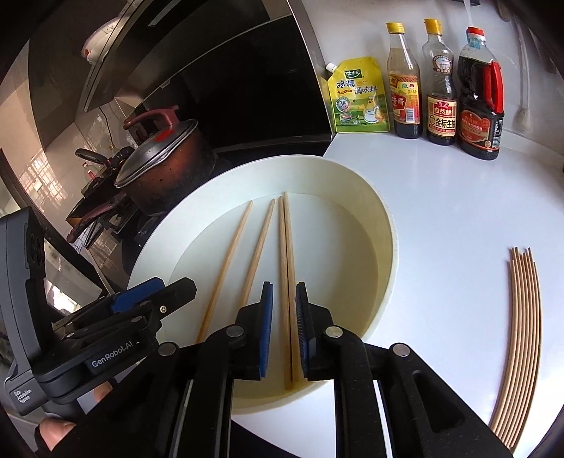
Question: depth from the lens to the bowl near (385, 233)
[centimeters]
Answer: 16.4

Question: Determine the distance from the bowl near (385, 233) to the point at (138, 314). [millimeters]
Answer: 189

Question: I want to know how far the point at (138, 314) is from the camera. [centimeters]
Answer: 10.6

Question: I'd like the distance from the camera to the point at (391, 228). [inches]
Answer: 5.8

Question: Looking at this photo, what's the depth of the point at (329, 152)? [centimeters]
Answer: 40.6

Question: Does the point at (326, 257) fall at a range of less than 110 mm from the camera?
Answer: no

